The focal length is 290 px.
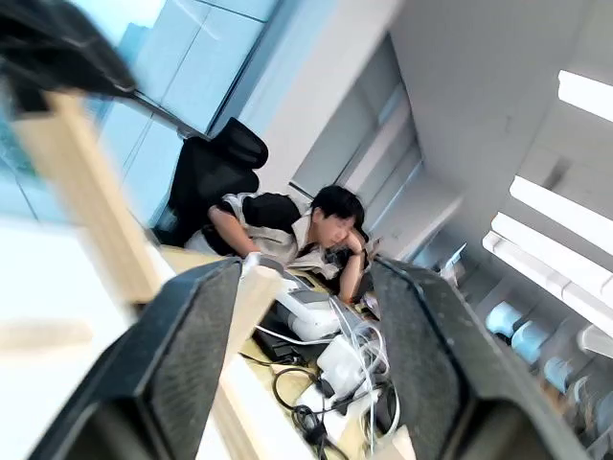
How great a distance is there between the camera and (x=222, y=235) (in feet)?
3.53

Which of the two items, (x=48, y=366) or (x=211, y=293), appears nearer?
(x=211, y=293)

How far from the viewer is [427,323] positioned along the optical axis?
62mm

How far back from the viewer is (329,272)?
1358mm

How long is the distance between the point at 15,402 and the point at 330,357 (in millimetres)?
508

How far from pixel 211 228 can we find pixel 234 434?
1.06 metres

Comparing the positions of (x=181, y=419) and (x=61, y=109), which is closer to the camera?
(x=181, y=419)

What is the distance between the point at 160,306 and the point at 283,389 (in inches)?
21.44

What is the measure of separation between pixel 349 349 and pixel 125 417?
629 mm

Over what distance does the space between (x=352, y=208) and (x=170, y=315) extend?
114.7 centimetres

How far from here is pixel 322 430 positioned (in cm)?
47.1

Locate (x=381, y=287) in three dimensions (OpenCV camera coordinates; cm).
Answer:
(2.4, 1.3, 9.3)

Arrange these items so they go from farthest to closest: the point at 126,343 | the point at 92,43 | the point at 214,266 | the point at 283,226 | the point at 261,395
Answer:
the point at 283,226, the point at 261,395, the point at 92,43, the point at 214,266, the point at 126,343

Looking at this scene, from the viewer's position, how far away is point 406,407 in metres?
0.07

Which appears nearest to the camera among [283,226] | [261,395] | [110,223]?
[110,223]

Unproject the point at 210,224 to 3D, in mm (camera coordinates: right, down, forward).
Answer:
(-411, -98, 1244)

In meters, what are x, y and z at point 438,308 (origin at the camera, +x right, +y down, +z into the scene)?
(0.028, 0.013, 0.063)

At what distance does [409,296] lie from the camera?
7.1 cm

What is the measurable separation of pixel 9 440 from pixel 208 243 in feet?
3.07

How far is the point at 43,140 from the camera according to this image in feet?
0.38

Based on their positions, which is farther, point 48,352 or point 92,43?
point 48,352

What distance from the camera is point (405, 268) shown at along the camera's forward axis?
80mm

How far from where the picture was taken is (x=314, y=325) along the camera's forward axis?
0.66 m
